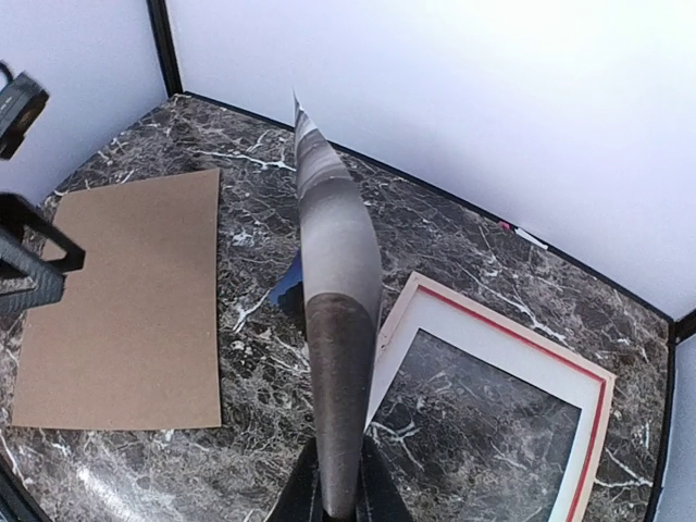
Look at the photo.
- camera-to-point 159,465 distance: 13.2 in.
- estimated 3D distance, point 120,480 to point 244,257: 12.9 in.
- depth reading for point 505,78: 16.6 in.
- line length point 395,320 to point 505,78: 13.8 in.
